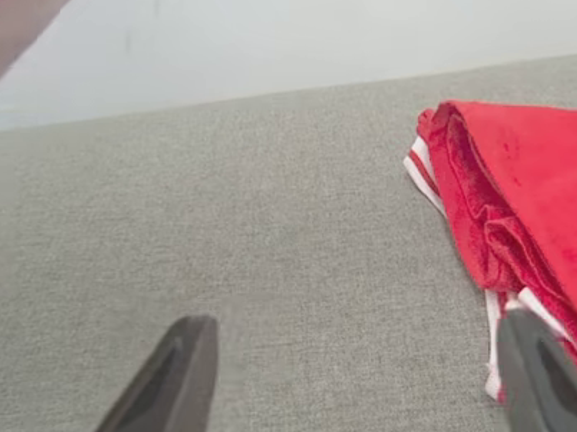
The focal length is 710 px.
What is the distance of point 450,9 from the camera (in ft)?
1.95

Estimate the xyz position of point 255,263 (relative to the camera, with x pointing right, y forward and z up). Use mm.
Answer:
(-13, 292, -20)

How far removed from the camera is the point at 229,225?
320 millimetres

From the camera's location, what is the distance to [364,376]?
0.23m

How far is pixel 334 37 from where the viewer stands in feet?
2.00

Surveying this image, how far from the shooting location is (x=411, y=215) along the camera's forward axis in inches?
11.97

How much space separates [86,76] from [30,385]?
423mm

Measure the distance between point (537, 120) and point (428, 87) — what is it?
0.16 m

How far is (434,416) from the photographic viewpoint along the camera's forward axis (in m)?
0.21

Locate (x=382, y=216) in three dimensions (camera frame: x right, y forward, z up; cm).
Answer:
(4.2, 30.7, 0.0)

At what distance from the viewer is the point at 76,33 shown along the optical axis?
2.016ft

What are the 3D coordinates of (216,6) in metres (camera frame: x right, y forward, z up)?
(-0.055, 0.601, 0.167)

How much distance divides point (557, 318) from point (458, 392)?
4.0 centimetres

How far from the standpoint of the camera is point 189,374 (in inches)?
3.86

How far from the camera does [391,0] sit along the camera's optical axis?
0.59m

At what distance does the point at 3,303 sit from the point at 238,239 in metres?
0.10
